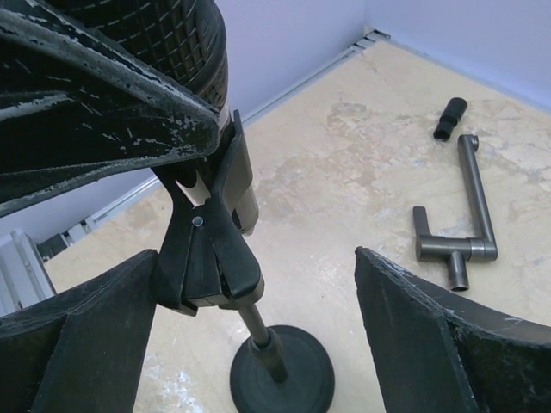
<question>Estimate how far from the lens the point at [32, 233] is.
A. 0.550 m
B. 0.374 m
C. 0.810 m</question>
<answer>A.</answer>
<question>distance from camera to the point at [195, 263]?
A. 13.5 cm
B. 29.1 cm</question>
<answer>A.</answer>
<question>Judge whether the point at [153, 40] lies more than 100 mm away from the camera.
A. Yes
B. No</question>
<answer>B.</answer>
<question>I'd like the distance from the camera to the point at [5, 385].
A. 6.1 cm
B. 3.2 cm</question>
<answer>A.</answer>
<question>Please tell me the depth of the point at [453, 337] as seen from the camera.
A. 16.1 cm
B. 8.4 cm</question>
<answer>B.</answer>
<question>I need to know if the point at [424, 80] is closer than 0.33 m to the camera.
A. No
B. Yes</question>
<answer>A.</answer>
